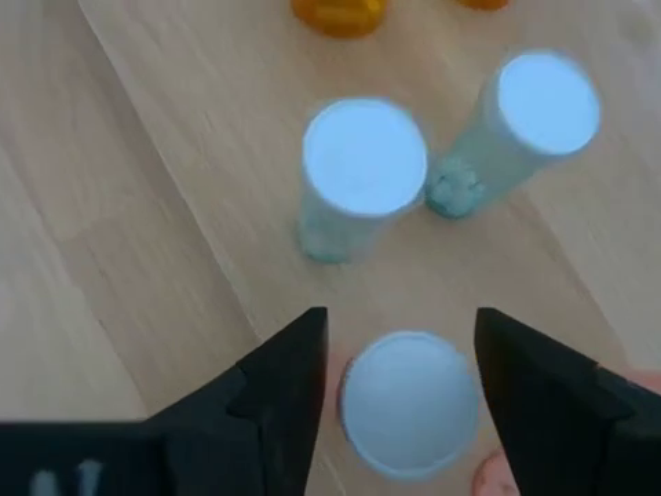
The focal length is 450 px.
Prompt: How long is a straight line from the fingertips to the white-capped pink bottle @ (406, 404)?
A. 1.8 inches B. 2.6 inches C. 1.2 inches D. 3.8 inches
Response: C.

